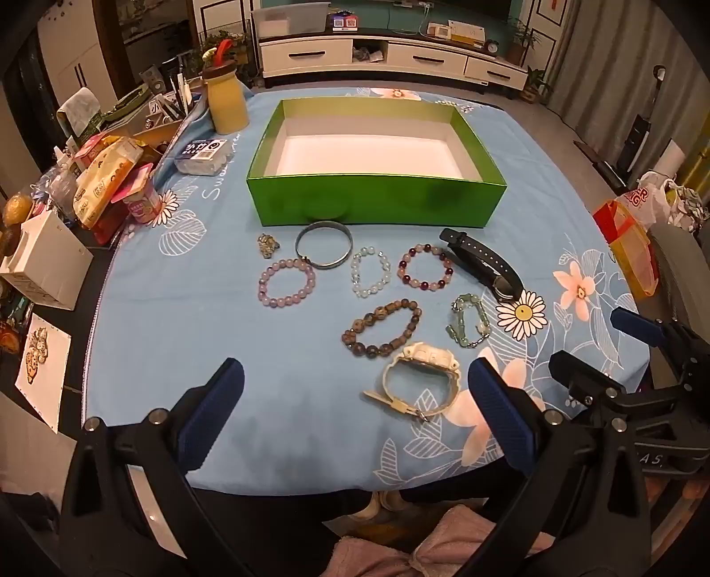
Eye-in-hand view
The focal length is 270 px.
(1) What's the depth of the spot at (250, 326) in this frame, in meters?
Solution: Around 0.24 meters.
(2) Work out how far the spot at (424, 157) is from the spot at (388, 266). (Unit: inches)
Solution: Estimated: 9 inches.
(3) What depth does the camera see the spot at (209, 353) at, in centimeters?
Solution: It's 23 centimeters away.
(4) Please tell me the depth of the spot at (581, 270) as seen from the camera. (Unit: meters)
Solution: About 0.29 meters from the camera.
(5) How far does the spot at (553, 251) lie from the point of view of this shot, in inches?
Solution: Roughly 12 inches.
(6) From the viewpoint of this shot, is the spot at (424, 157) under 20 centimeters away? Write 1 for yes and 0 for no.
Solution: 0
